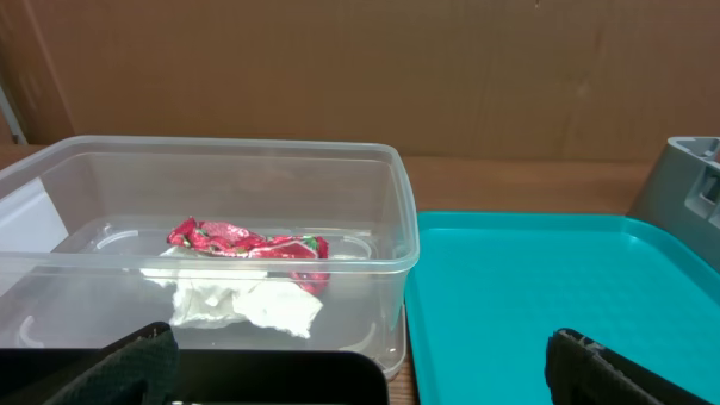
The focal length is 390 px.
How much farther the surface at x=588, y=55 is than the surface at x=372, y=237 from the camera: 13.8cm.
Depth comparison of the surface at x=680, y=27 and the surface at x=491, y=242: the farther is the surface at x=680, y=27.
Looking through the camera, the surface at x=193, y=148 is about 37.0cm away.
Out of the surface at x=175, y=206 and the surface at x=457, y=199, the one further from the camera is the surface at x=457, y=199.
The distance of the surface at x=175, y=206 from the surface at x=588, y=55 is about 58.2cm.
